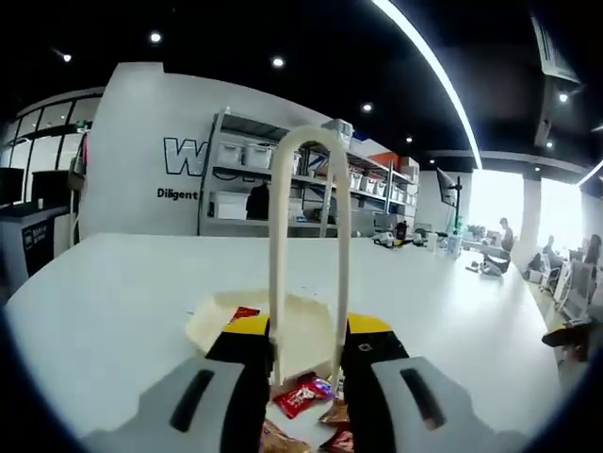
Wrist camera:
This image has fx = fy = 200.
Query: Depth comparison between point (174, 112) and point (383, 188): which is farther?
Result: Point (383, 188)
Query: What's the depth of point (368, 204) in this frame? A rough figure will do. Spell it out.
Result: Three hundred sixty-six centimetres
Query: Measure how far point (203, 140) and point (368, 204) are from each other. A rough figure will do. Spell it out.
Result: Three hundred two centimetres
